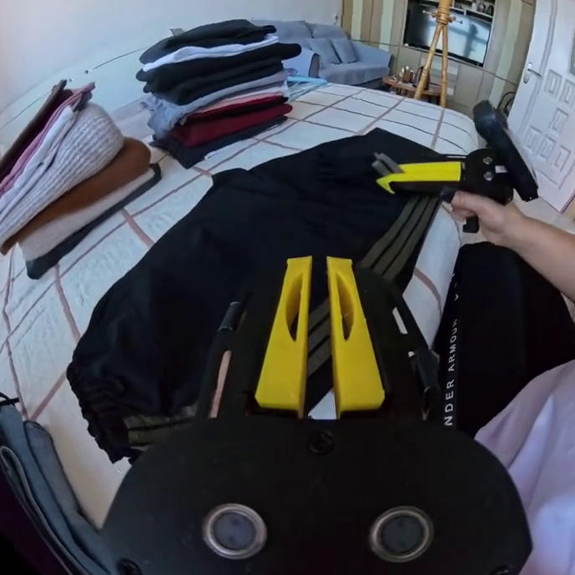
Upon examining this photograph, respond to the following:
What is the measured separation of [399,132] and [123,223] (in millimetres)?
908

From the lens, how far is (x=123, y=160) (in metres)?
0.439

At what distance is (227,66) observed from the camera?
426 mm

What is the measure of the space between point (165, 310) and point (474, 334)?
51.4 cm

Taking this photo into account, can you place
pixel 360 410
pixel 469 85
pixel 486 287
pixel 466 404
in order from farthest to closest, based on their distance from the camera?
pixel 469 85 → pixel 486 287 → pixel 466 404 → pixel 360 410

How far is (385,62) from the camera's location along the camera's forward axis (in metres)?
2.460

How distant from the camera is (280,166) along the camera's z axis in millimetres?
481

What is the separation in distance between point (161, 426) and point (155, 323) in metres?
0.123

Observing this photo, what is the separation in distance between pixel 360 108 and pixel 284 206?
0.805 m

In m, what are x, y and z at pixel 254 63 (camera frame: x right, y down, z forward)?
(-0.112, -0.608, 0.455)

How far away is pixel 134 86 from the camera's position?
4.911ft

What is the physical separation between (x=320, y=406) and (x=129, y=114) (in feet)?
7.024

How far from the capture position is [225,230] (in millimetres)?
379

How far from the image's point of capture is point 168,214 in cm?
47.4

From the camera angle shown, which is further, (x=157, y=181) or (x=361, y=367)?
(x=157, y=181)

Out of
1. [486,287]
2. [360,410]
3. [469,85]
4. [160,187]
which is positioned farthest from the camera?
[469,85]

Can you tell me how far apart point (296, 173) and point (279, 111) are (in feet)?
1.302

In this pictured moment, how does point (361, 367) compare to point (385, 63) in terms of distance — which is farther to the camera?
point (385, 63)

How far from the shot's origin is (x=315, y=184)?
1.462 ft

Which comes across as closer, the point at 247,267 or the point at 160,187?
the point at 247,267

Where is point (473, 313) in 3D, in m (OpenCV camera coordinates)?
(0.363, 0.061, 0.368)

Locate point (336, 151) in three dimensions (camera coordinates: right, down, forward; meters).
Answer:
(0.123, -0.352, 0.532)

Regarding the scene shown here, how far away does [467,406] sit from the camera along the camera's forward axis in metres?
0.288
